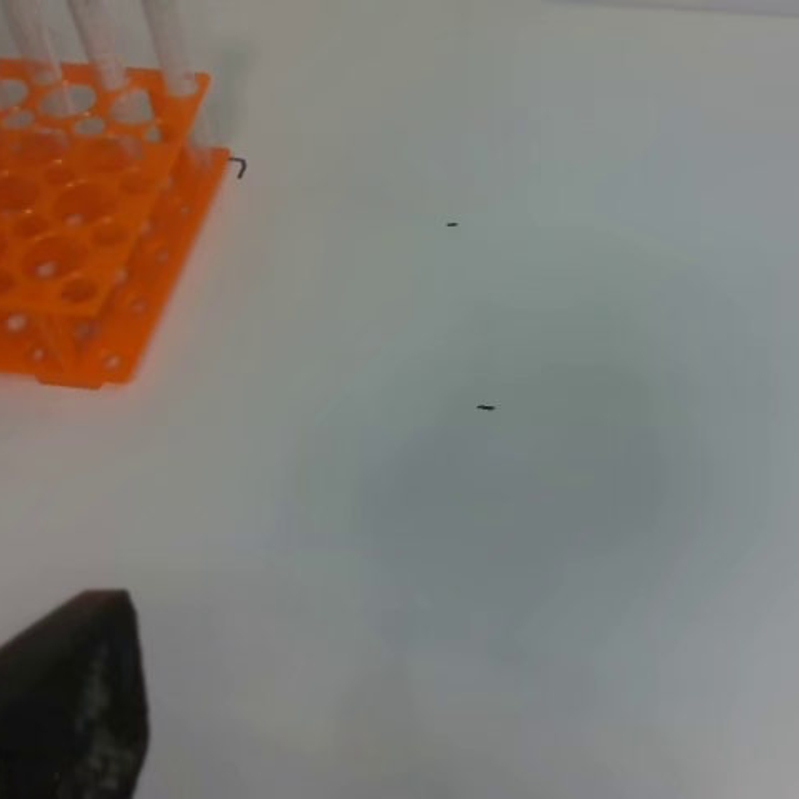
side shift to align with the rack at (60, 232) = Left: 7.6in
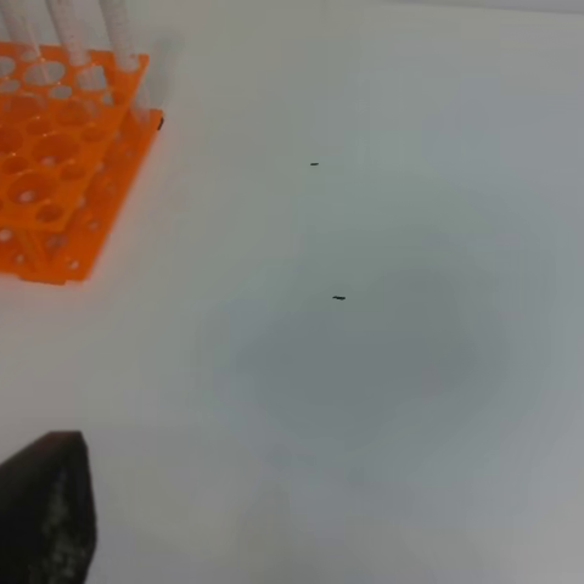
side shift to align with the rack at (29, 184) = Left: 7.7in
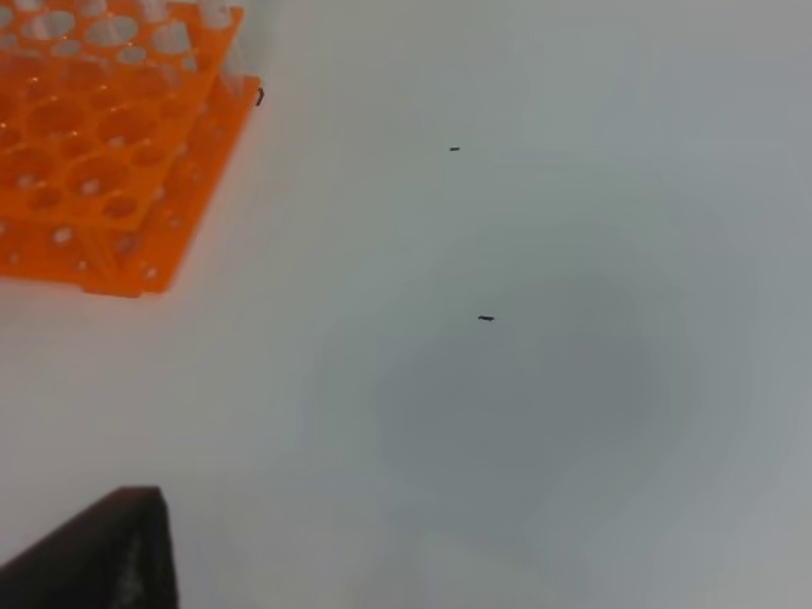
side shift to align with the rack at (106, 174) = Left: 7.4in
